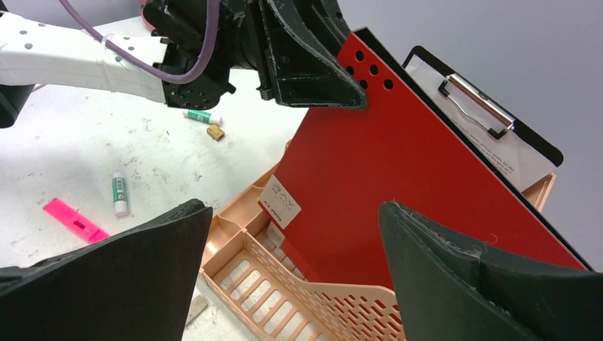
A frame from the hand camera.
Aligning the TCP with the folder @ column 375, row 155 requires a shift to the right.
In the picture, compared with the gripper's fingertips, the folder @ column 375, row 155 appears higher.
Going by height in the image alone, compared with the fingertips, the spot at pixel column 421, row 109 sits higher.
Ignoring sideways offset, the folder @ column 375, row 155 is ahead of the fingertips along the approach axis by 9 cm.
